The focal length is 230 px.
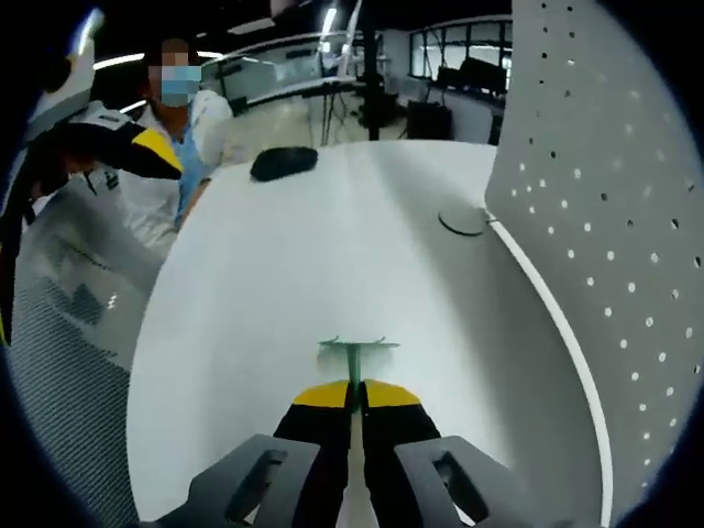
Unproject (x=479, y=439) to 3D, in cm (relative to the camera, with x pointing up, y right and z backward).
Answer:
(-9.4, 6.9, -9.2)

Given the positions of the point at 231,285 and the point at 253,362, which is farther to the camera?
the point at 231,285

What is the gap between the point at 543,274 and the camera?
0.144m

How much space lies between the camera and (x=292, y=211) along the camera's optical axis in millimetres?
233

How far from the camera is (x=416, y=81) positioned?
3.472m

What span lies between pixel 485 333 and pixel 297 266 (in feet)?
0.485

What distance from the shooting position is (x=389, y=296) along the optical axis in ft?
0.524

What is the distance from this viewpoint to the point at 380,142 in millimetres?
368

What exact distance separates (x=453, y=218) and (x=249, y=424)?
0.239 meters

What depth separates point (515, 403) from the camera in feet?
0.334

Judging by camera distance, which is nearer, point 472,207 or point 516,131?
point 516,131

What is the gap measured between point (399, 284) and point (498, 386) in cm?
10.0

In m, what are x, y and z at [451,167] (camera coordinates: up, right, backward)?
(0.153, 0.139, -0.297)

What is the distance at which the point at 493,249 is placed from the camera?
7.31 inches

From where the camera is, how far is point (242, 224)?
22.5 cm

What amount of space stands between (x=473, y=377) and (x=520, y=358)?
0.132 ft

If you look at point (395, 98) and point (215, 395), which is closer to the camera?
point (215, 395)
